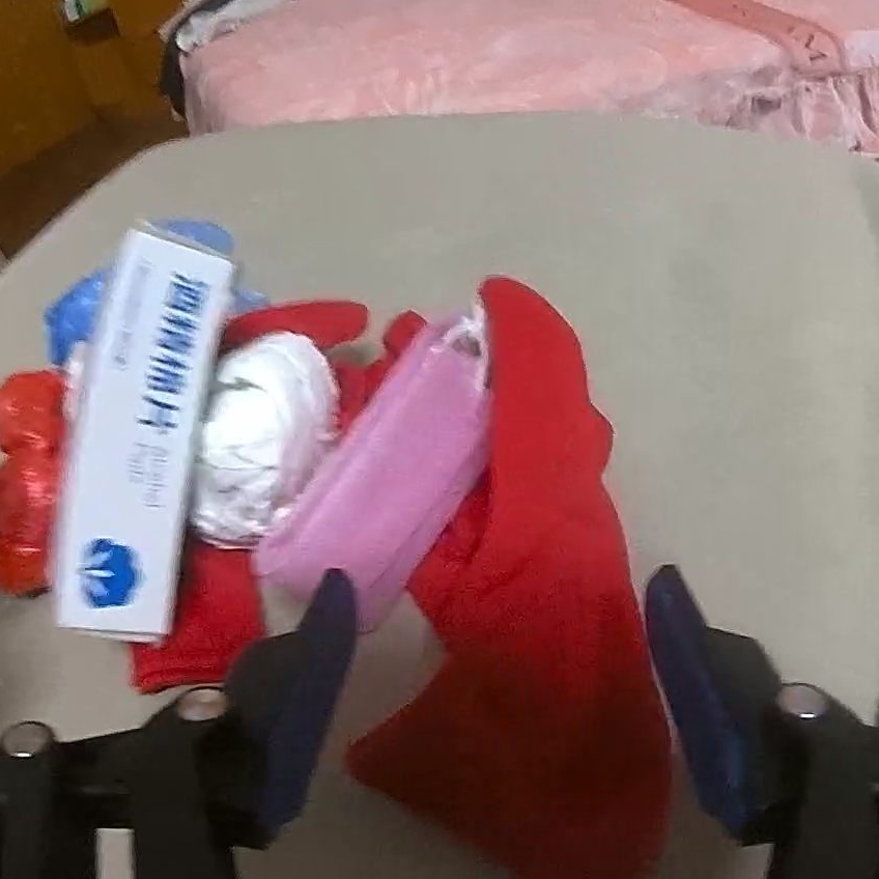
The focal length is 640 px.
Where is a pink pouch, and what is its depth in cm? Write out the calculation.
Position in the image: (376, 498)
Opposite edges: (343, 436), (450, 517)
Size in pixels = sqrt((450 - 343)^2 + (517 - 436)^2) = 134 px
Actual size ≈ 3.4 cm
Distance = focal length * actual size / size in pixels = 640 * 3.4 / 134 = 16.2 cm
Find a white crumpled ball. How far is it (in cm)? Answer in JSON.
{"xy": [267, 435], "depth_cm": 15.4}
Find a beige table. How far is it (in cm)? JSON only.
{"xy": [760, 352], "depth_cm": 21.1}
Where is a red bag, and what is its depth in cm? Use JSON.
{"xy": [19, 498], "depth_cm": 16.6}
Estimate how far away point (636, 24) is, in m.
0.670
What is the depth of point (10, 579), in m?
0.164
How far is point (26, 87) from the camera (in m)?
2.330
